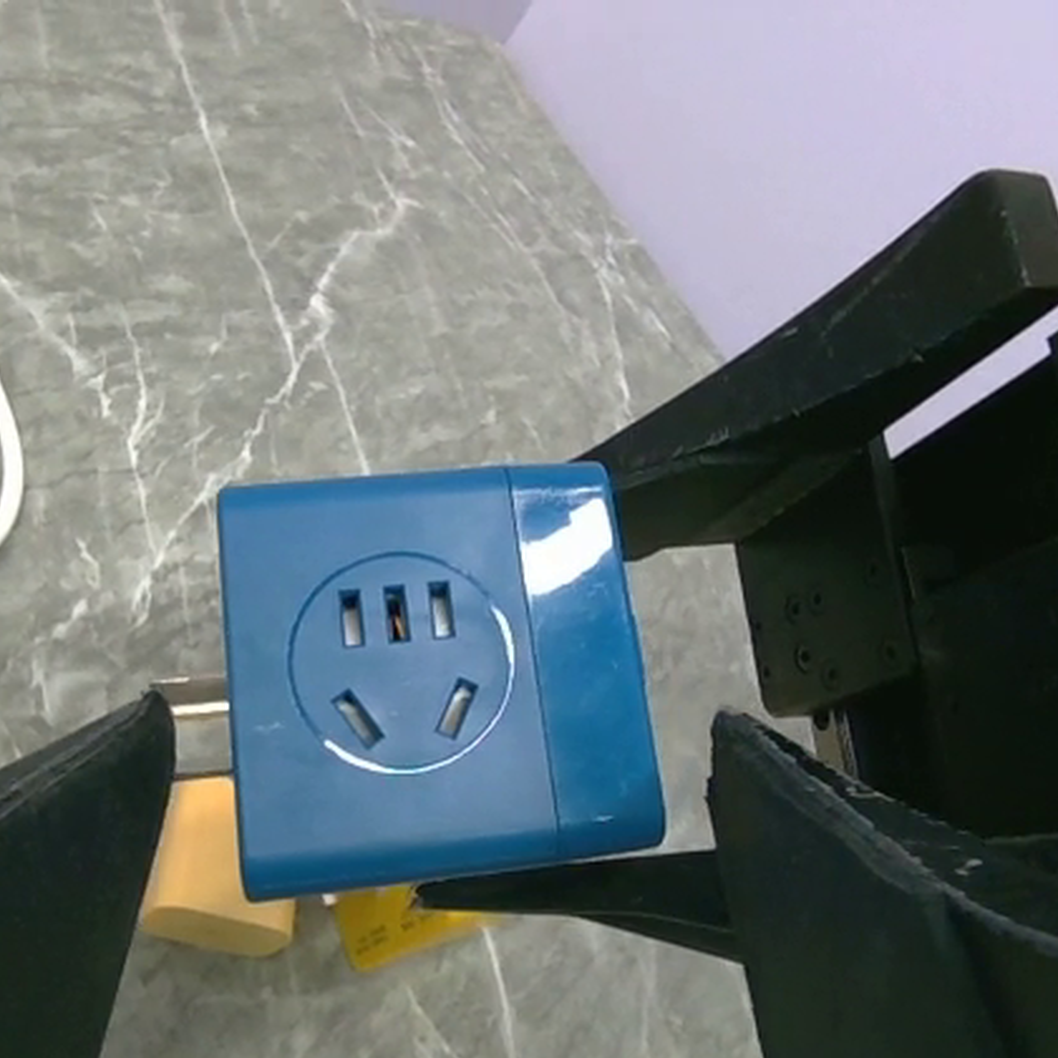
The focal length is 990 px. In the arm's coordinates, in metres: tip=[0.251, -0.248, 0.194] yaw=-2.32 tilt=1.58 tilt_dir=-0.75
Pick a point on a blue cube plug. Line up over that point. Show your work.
Blue cube plug: at (439, 706)
Where the gripper would land: (438, 728)
Gap right in the image ~ -0.007 m
Gap up in the image ~ -0.005 m, ignoring height (the point only appears above the landing spot because of the viewpoint)
Image right, in the arm's axes = (cos(yaw), sin(yaw)) = (cos(-2.32), sin(-2.32)) = (-0.681, -0.732)
Image up, in the arm's axes = (-sin(yaw), cos(yaw)) = (0.732, -0.681)
Move = gap right * image right + gap up * image up = -0.007 * (-0.681, -0.732) + (-0.005) * (0.732, -0.681) = (0.001, 0.009) m
Goal = tip + move = (0.251, -0.248) + (0.001, 0.009) = (0.252, -0.239) m
Length of the move = sqrt(0.001**2 + 0.009**2) = 0.009 m
Lined up to begin with (within 0.02 m)? 0.009 < 0.02, so yes
